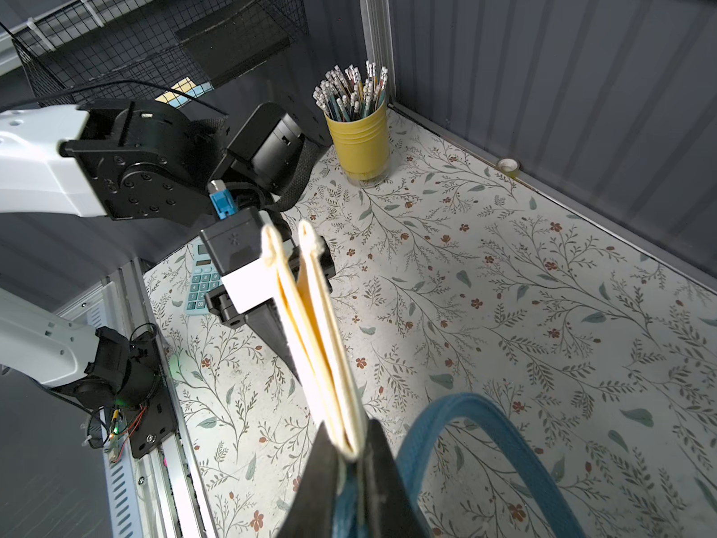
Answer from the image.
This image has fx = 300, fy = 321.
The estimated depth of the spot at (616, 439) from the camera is 363mm.
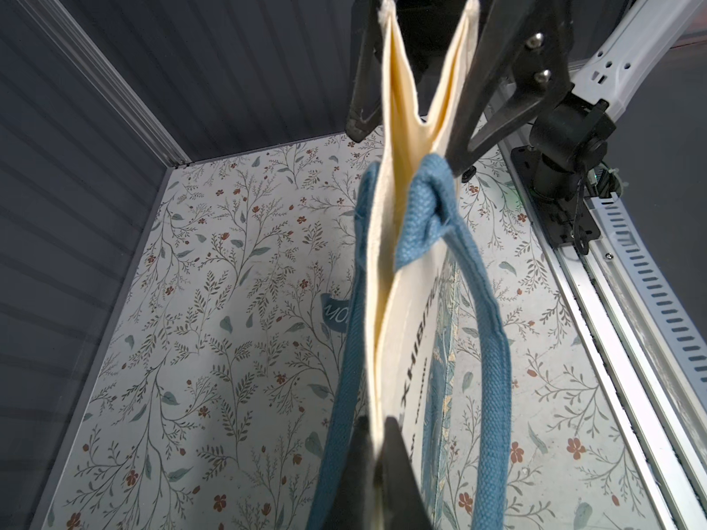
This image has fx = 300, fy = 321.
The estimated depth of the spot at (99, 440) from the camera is 444mm.
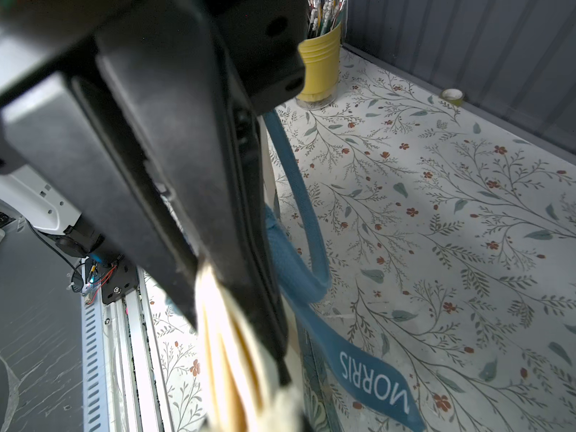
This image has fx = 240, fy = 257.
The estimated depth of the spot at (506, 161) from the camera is 453mm.
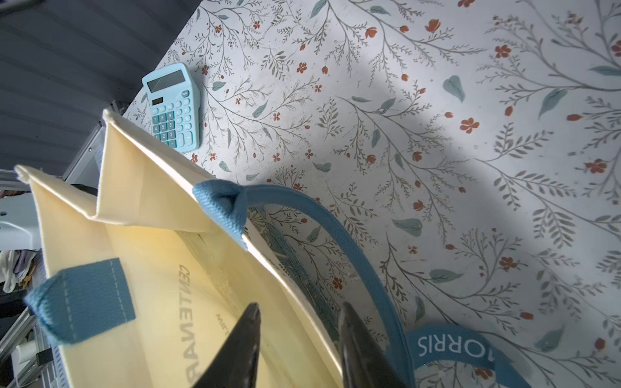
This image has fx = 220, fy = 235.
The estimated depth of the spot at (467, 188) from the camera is 242mm.
